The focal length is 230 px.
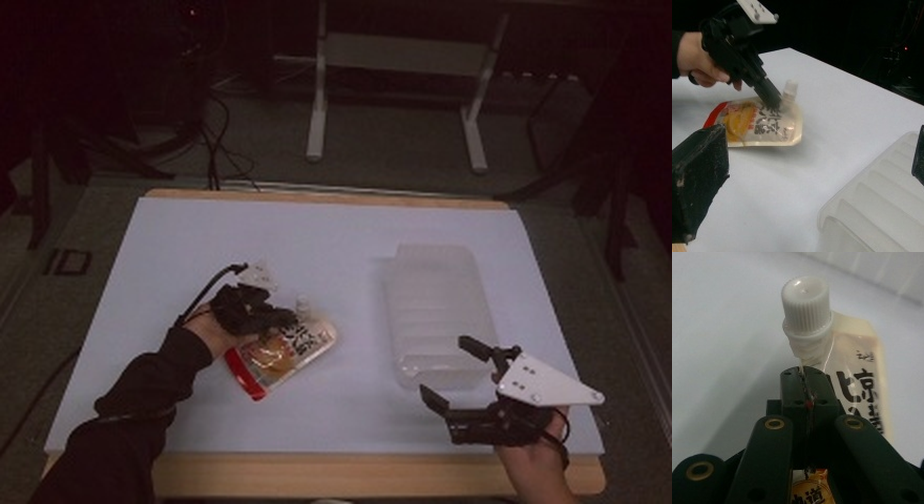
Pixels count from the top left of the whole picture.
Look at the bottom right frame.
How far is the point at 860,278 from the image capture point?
23.5 centimetres

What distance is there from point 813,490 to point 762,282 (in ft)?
0.617

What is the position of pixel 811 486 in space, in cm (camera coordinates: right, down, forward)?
(0.5, 4.1, 8.8)

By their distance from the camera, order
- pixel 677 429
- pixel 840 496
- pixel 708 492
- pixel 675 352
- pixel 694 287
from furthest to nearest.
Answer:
pixel 694 287
pixel 675 352
pixel 677 429
pixel 840 496
pixel 708 492

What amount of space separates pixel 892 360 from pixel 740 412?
0.427 feet

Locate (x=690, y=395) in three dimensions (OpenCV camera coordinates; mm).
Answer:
(-75, 12, 155)

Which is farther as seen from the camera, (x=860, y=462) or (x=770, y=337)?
(x=770, y=337)

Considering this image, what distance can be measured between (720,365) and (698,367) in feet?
0.054

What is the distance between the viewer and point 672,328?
0.177 metres

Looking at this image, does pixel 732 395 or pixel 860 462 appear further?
pixel 732 395

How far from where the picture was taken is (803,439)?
0.078 metres

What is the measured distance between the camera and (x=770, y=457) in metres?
0.058

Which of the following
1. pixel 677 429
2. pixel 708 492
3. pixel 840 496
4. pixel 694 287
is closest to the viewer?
pixel 708 492

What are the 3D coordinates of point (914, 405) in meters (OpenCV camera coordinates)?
(0.088, 0.021, 0.182)

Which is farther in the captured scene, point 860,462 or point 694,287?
point 694,287

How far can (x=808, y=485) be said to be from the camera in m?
0.088

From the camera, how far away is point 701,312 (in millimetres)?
189

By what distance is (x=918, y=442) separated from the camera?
16.9 cm

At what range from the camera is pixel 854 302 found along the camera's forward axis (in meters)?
0.222

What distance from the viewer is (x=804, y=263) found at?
23.6 cm

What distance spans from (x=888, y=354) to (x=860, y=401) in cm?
10.2

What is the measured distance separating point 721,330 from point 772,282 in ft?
0.235

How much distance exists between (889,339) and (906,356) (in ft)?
0.067
